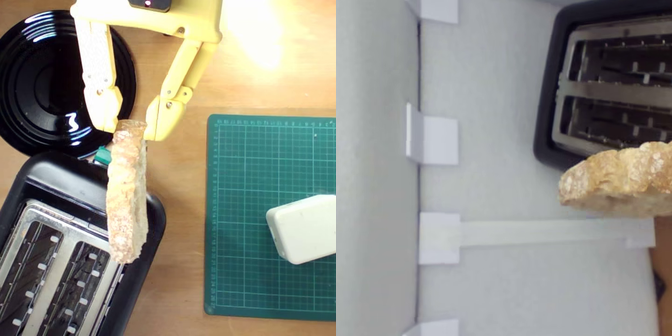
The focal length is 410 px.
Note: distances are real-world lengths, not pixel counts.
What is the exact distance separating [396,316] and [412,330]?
0.041m

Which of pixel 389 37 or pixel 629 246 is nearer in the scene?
pixel 389 37

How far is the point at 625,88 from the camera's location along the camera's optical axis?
488 millimetres

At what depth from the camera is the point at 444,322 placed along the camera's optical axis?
579 mm

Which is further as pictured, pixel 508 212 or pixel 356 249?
pixel 508 212

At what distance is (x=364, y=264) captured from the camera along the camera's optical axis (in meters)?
0.464

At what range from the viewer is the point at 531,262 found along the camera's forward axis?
0.654 metres

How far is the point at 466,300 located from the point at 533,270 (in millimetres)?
120

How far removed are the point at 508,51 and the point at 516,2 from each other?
9.0cm

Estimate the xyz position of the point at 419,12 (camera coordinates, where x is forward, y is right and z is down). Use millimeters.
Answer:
(635, -130, -239)

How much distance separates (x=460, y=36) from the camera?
2.176 ft

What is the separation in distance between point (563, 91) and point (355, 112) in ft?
0.927

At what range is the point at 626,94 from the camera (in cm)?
48.5

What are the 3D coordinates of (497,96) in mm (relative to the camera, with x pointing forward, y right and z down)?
(674, -11, -118)

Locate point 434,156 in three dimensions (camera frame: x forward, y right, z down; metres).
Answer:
(0.622, -0.106, -0.019)

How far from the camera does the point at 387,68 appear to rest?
55.5cm

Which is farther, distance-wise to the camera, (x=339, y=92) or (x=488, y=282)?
(x=488, y=282)

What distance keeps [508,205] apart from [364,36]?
12.69 inches

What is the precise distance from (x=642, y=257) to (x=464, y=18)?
517 millimetres

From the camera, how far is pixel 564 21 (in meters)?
0.594

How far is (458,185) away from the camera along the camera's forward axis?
63.1 cm
